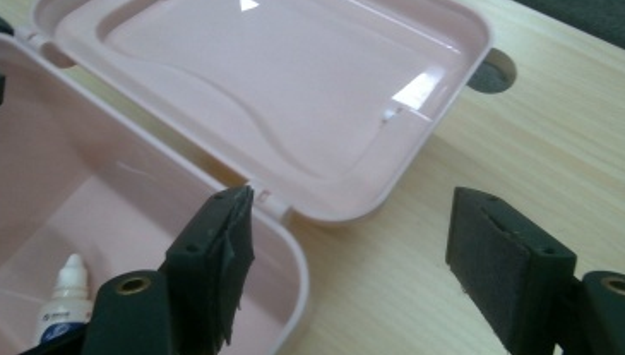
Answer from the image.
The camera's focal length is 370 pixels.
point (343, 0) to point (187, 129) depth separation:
6.2 centimetres
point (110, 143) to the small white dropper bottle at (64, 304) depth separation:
4.3 centimetres
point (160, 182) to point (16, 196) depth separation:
4.6 centimetres
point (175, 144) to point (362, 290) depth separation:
4.8 centimetres
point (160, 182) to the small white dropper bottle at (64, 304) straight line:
10.1 centimetres
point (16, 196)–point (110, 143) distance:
6.5 centimetres
